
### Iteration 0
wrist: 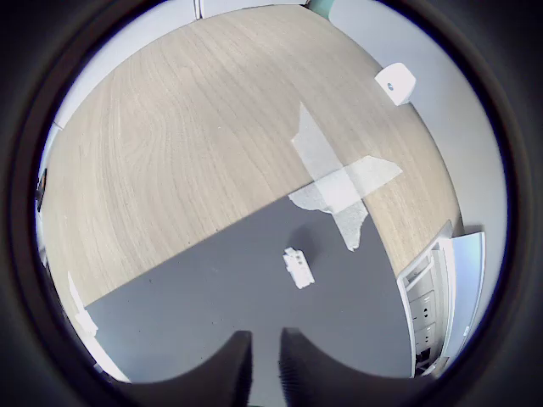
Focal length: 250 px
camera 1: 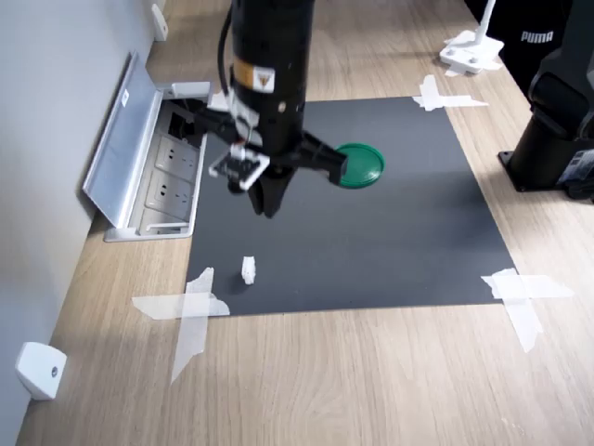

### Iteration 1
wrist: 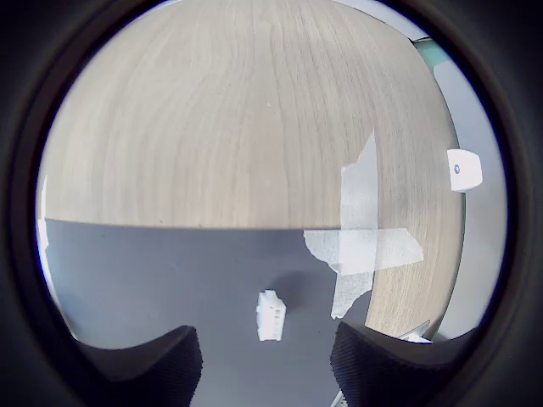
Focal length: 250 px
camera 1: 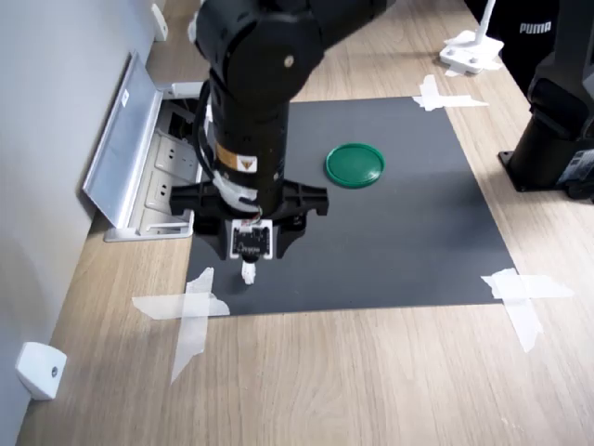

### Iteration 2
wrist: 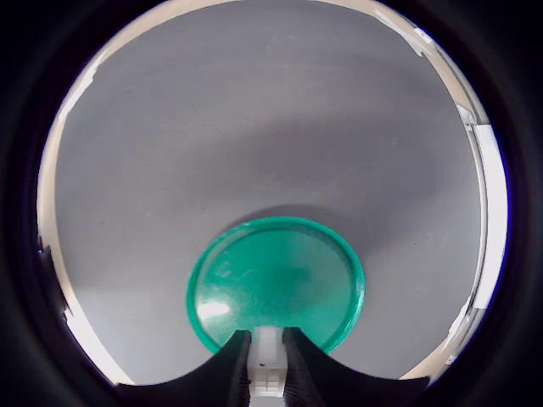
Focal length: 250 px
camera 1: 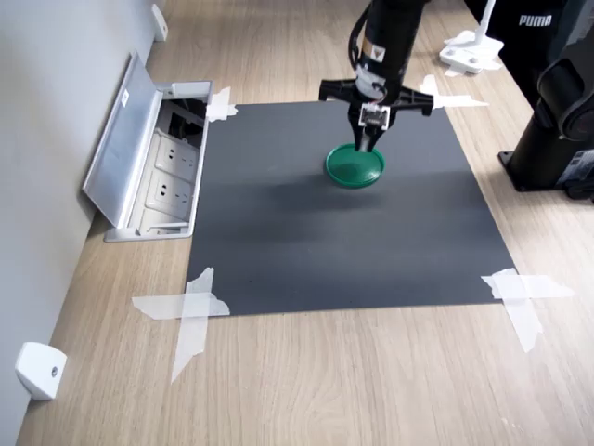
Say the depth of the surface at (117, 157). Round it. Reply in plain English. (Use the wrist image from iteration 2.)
The estimated depth of the surface at (117, 157) from the camera is 10 cm.
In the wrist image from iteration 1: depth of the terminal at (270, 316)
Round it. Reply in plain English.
The distance between the lens and the terminal at (270, 316) is 12 cm.
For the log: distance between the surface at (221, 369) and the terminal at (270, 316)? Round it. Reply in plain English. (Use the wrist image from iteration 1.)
The estimated distance from the terminal at (270, 316) to the surface at (221, 369) is 8 cm.
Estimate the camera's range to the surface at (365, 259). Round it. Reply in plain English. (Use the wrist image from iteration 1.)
The distance between the lens and the surface at (365, 259) is 15 cm.
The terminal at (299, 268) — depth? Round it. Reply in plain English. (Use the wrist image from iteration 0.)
The distance between the camera and the terminal at (299, 268) comes out to 16 cm.
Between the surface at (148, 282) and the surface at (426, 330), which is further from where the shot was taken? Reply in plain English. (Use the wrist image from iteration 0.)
Of the pair the surface at (426, 330) and the surface at (148, 282), the one farther out is the surface at (426, 330).
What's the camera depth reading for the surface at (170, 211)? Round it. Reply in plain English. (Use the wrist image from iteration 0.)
The depth of the surface at (170, 211) is 18 cm.
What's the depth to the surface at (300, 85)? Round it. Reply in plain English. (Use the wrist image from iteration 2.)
Along the camera's viewing axis, the surface at (300, 85) is 11 cm out.
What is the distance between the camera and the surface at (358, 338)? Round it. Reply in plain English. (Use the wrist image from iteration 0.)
Judging by eye, the surface at (358, 338) is 18 cm from the camera.
